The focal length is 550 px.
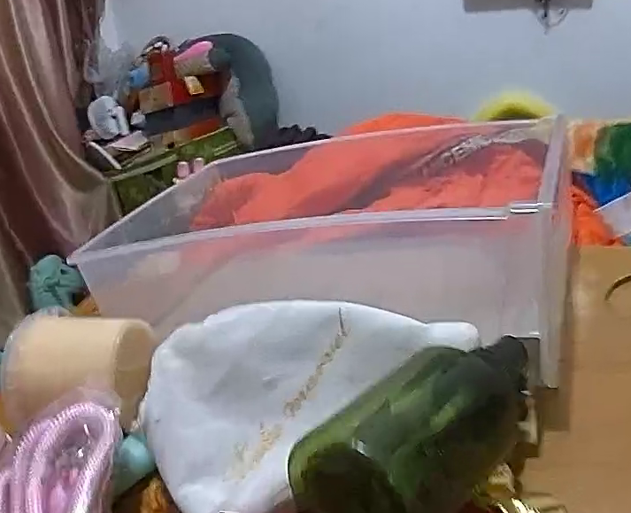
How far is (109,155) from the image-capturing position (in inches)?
78.02

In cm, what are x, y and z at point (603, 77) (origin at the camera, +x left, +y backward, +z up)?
(-88.2, -154.9, 63.2)

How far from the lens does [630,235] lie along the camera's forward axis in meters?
0.46

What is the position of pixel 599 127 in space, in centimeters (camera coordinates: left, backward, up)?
(-53.4, -95.4, 27.9)

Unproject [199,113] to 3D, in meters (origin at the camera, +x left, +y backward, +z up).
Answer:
(0.446, -1.973, 0.538)

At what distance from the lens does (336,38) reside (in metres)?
1.90

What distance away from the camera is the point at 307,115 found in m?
2.07

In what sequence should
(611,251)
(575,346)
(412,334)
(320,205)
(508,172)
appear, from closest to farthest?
(412,334) < (575,346) < (611,251) < (508,172) < (320,205)

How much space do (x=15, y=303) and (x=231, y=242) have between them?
76.24 inches

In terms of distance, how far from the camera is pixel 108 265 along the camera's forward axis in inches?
11.07

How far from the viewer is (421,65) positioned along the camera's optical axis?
1808 mm

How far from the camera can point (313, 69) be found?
197.9cm

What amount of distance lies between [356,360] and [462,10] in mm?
1778

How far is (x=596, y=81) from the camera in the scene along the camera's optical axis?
1.57 meters

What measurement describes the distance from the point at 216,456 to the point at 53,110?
2.11 metres

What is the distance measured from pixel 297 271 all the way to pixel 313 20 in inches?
74.28

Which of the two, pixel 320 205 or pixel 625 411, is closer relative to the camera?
pixel 625 411

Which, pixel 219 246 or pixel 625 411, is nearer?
pixel 625 411

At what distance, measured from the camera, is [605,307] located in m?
0.25

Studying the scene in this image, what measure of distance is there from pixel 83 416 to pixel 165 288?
83mm

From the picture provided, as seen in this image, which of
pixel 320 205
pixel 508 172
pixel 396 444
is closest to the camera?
pixel 396 444

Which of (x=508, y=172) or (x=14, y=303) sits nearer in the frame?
(x=508, y=172)

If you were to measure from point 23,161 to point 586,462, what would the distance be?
2092 millimetres
